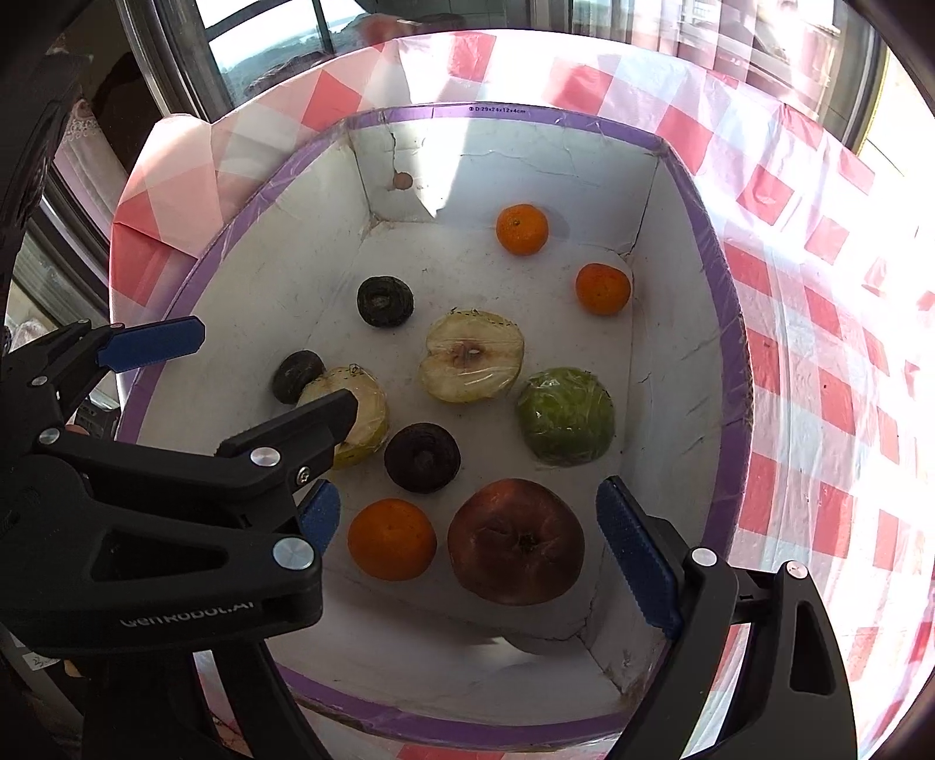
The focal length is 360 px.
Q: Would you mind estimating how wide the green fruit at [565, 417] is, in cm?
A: 5.5
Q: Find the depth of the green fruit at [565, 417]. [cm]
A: 18.7
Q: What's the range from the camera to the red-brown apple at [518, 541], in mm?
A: 141
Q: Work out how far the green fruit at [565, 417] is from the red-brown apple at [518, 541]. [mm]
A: 74
